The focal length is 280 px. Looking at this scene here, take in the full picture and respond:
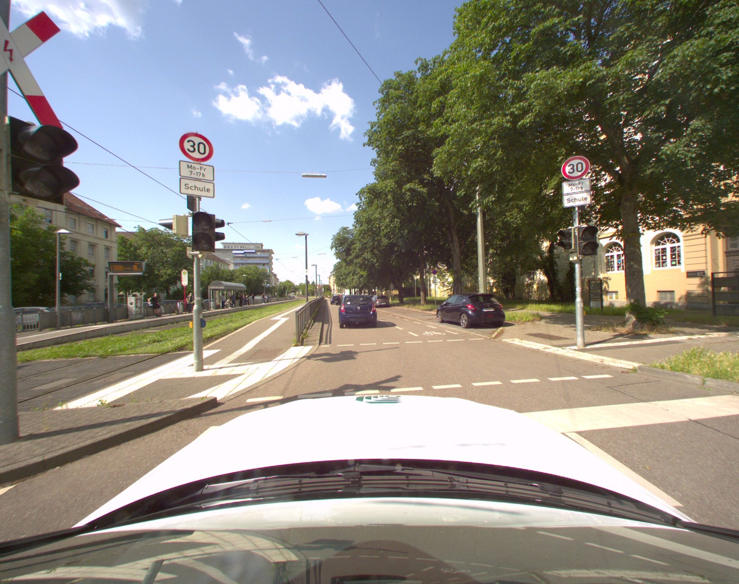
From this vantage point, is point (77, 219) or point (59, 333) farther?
point (77, 219)

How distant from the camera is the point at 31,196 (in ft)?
9.05

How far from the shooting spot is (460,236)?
22.1 m

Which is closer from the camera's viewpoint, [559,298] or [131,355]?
[131,355]

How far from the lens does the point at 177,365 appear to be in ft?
19.7

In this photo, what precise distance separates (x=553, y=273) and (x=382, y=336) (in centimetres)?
2586

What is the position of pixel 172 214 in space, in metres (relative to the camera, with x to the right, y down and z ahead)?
(-3.91, -1.44, 5.35)

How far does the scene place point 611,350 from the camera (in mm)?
6549

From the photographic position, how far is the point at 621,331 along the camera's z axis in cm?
875

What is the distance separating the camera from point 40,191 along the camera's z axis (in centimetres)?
284

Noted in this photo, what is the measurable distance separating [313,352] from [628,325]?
10020mm

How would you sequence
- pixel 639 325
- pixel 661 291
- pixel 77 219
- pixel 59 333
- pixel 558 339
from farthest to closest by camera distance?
1. pixel 77 219
2. pixel 661 291
3. pixel 59 333
4. pixel 639 325
5. pixel 558 339

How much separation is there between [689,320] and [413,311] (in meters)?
15.2

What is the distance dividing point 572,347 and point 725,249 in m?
17.0

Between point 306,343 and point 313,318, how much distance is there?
6.46m

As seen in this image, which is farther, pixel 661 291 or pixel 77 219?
pixel 77 219

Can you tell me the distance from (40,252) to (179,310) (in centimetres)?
1283

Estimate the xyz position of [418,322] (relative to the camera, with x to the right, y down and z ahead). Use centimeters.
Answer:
(223, 164, 1419)

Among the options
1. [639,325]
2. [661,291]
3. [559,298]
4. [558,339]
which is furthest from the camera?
[559,298]

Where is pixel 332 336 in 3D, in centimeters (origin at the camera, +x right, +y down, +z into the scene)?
(-147, 161, 971)

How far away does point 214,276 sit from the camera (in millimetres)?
52055

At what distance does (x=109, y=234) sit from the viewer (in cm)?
4955

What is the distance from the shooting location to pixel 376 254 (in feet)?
87.3
